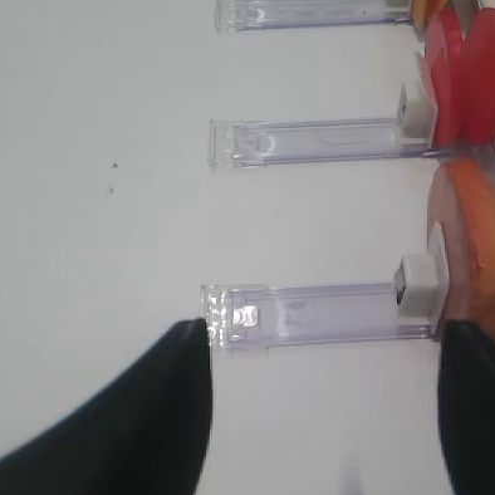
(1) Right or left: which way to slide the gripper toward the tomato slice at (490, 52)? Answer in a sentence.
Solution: The tomato slice at (490, 52) lies to the gripper's right.
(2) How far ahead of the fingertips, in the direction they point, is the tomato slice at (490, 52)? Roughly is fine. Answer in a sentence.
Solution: The fingertips would draw level with the tomato slice at (490, 52) after a forward move of 10 inches.
